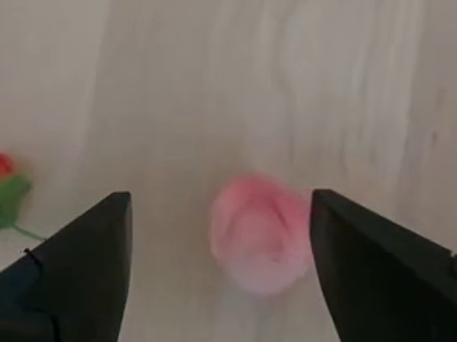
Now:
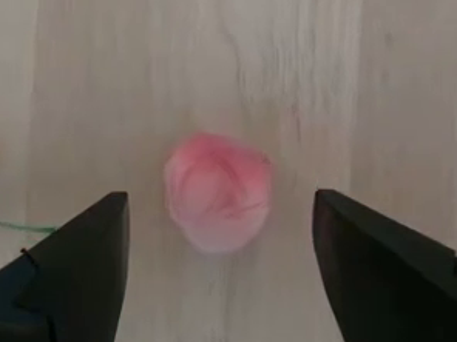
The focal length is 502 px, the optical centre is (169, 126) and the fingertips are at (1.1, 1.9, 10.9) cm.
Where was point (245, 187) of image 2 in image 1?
[290, 231]
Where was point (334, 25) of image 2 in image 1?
[387, 80]
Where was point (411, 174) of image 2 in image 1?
[454, 235]
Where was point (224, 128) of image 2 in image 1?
[273, 171]
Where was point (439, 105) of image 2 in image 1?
out of view
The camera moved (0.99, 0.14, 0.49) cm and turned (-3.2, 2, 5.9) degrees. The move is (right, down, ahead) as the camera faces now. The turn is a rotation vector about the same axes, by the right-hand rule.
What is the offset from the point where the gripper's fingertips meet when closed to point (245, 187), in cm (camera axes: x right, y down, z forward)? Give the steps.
In image 1: (290, 231)
Lens distortion: small
Corrected for the turn = (290, 231) rotated by (3.2, -2, -5.9) degrees = (279, 190)
Parallax in x = 279 - 245 = 34 px
Pixels from centre = 279 - 169 = 110 px
Depth = (focal length * move right - pixels from centre * move ahead) / parallax = (502 * 0.99 - 110 * 0.49) / 34 = (496.98 - 53.9) / 34 = 443.08 / 34 = 13.0 cm
Right of the camera = (x - centre x) * depth / focal length = (245 - 169) * 13.0 / 502 = 2.0 cm
Down from the camera = (y - centre y) * depth / focal length = (187 - 126) * 13.0 / 502 = 1.6 cm
From the fingertips = (right, down, depth) - fingertips = (2.0, 1.6, 13.0) - (1.1, 1.9, 10.9) = (0.9, -0.3, 2.1) cm
Between the fingers? no
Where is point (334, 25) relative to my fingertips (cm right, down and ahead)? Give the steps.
In image 1: (387, 80)
Lens distortion: small
Corrected for the turn = (387, 80) rotated by (3.2, -2, -5.9) degrees = (361, 31)
Parallax in x = 361 - 334 = 27 px
Pixels from centre = 361 - 169 = 192 px
Depth = (focal length * move right - pixels from centre * move ahead) / parallax = (502 * 0.99 - 192 * 0.49) / 27 = (496.98 - 94.08) / 27 = 402.9 / 27 = 14.9 cm
Right of the camera = (x - centre x) * depth / focal length = (334 - 169) * 14.9 / 502 = 4.9 cm
Down from the camera = (y - centre y) * depth / focal length = (25 - 126) * 14.9 / 502 = -3.0 cm
From the fingertips = (right, down, depth) - fingertips = (4.9, -3.0, 14.9) - (1.1, 1.9, 10.9) = (3.8, -4.9, 4.0) cm
Between the fingers? no
